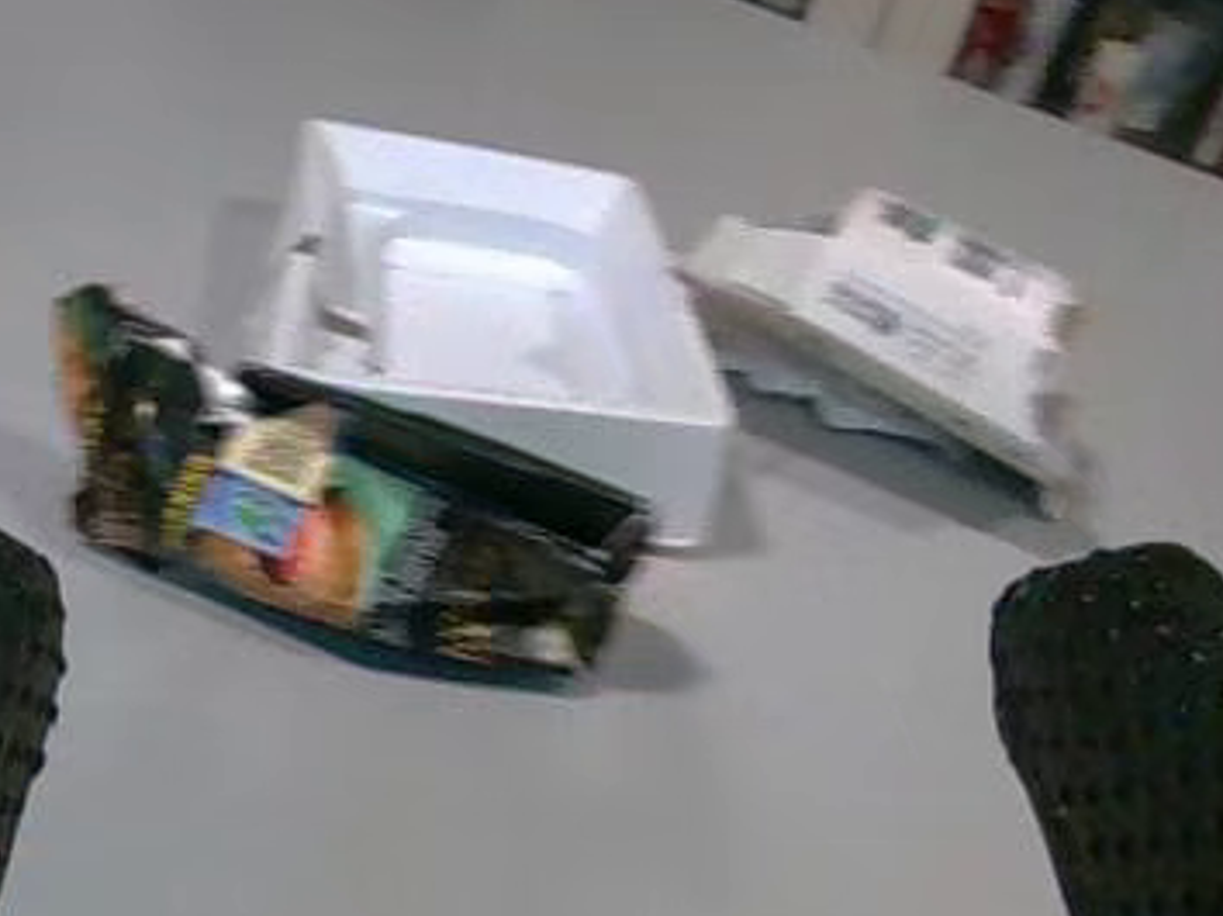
the dark snack wrapper is the destination; in depth from the camera, the white box at (485, 292) goes closer
With the camera unmoved, the horizontal direction the dark snack wrapper must move in to be centred is right.
The way the white box at (485, 292) must go, vertically in the frame, to land at the dark snack wrapper is down.
